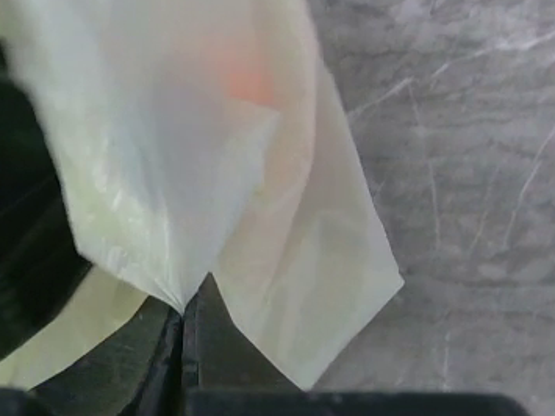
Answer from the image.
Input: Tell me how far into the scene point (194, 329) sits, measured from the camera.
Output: 10.2 cm
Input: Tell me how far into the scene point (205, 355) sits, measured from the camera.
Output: 9.1 cm
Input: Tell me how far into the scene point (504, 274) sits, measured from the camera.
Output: 24.0 cm
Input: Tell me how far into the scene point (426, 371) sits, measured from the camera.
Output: 24.5 cm
